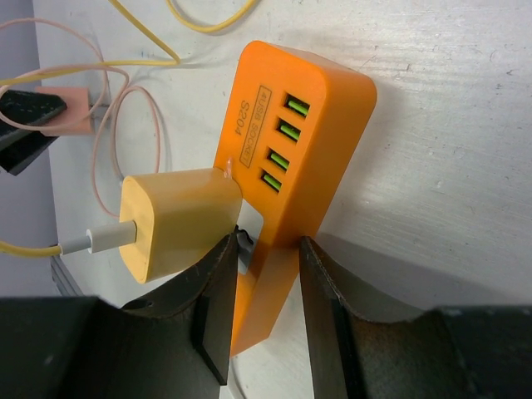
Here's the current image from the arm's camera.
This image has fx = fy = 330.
Query: To carry the orange plastic socket strip at 307,150 over to the yellow block-shaped plastic plug at 179,219, should the arm head toward the right side of the frame?
Result: no
Query: To put the orange plastic socket strip at 307,150 on the opposite side of the yellow block-shaped plastic plug at 179,219 in the camera's view, should it be moved left or right?
Result: left
